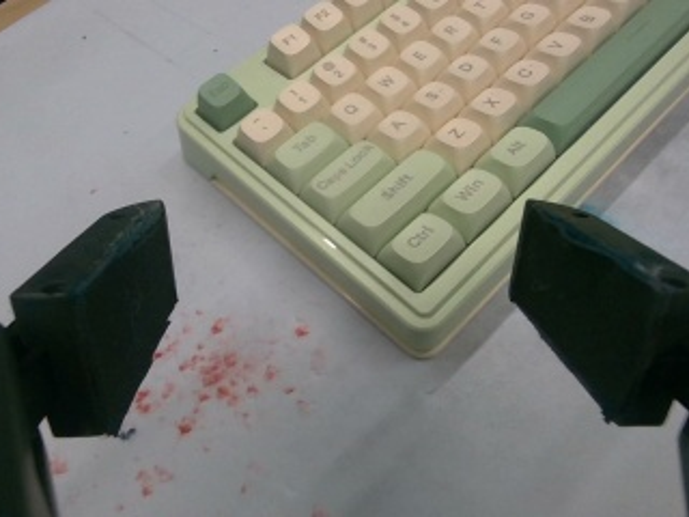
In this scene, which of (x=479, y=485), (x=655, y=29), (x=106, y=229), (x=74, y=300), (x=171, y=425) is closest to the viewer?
(x=74, y=300)

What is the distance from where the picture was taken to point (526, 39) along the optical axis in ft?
0.61

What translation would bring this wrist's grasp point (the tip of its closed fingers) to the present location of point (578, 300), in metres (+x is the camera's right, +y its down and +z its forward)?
(0.044, 0.012, -0.020)

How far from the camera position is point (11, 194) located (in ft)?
0.75

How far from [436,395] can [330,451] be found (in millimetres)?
37

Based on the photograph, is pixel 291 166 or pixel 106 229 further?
pixel 291 166

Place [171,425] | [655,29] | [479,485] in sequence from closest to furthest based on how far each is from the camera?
[479,485] < [171,425] < [655,29]

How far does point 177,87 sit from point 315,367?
0.18m

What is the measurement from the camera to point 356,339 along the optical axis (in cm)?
16.1

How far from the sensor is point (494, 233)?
0.491ft

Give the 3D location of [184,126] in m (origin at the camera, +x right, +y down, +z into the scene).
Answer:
(-0.067, -0.055, 0.190)

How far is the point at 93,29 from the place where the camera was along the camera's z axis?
301 millimetres

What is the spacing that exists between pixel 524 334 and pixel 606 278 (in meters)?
0.08

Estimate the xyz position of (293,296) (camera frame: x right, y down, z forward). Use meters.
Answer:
(-0.019, 0.014, 0.174)

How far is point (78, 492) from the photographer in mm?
146

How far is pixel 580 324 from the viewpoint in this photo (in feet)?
0.29

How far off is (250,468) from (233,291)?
65mm

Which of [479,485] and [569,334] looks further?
[479,485]

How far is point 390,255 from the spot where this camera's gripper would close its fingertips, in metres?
0.04

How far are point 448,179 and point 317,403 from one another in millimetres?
85

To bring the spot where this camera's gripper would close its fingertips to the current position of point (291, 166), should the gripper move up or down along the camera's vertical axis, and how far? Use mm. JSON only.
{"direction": "up", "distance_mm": 28}

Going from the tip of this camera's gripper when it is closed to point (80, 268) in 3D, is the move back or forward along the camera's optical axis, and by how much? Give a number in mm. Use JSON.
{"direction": "back", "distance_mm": 34}

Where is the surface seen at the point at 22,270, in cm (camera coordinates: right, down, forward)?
(-14.4, 0.5, 20.0)

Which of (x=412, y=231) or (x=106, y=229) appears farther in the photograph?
(x=412, y=231)

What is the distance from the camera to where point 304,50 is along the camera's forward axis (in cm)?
19.2

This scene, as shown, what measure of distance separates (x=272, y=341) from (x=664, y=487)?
12.0 centimetres

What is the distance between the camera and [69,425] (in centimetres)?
7.3
